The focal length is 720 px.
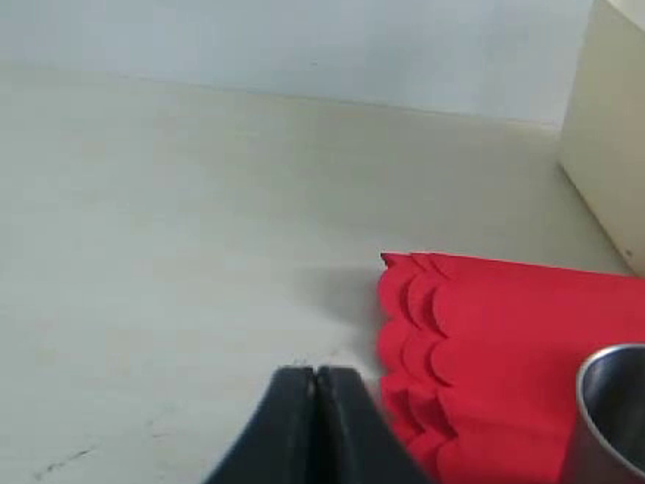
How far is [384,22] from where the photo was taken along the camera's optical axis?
630mm

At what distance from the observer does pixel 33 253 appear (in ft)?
1.41

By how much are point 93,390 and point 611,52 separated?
397 millimetres

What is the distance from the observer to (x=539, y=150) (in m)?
0.62

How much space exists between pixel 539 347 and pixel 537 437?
0.06 m

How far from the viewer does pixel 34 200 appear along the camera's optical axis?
1.567 ft

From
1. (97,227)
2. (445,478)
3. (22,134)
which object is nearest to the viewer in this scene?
(445,478)

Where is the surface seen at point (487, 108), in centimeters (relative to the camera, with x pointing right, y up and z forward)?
(15.3, 12.4, 67.2)

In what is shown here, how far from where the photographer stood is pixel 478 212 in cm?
52.6

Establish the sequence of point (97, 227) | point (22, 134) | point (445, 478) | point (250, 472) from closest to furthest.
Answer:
point (250, 472) → point (445, 478) → point (97, 227) → point (22, 134)

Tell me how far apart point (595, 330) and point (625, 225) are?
0.395ft

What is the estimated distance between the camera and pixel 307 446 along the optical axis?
0.301ft

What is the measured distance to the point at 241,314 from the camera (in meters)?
0.40

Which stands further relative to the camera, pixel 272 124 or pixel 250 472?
pixel 272 124

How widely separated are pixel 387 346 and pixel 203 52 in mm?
392

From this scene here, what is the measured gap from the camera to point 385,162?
578 millimetres

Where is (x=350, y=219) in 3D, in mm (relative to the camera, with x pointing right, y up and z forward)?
(19, 15, 498)

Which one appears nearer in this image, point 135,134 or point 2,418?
point 2,418

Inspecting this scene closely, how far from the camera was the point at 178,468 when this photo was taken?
31.3 cm

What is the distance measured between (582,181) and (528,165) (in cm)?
5.8

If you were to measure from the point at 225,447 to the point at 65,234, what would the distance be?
0.20 metres

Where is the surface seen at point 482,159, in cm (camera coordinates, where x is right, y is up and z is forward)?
(13.2, 6.8, 59.9)
